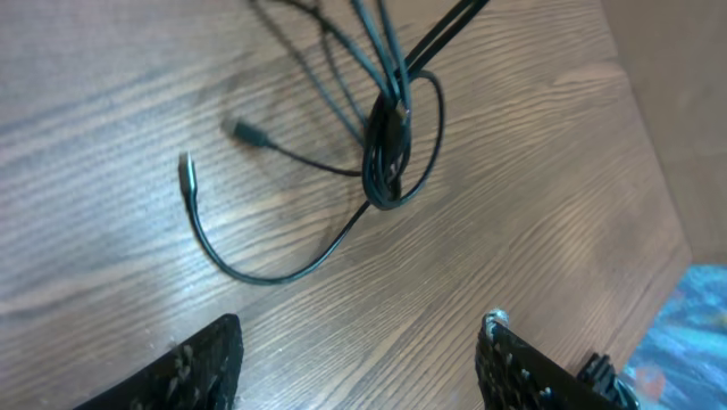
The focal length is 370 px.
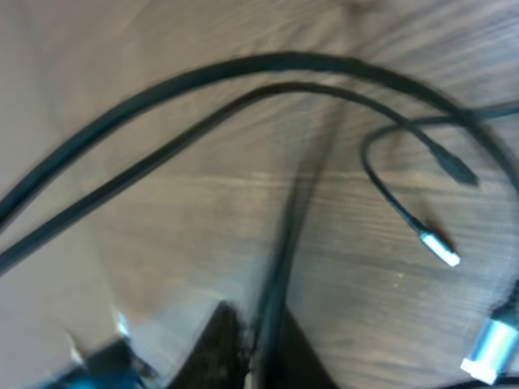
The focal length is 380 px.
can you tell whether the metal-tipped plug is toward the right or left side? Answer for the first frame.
Left

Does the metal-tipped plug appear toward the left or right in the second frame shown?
Right

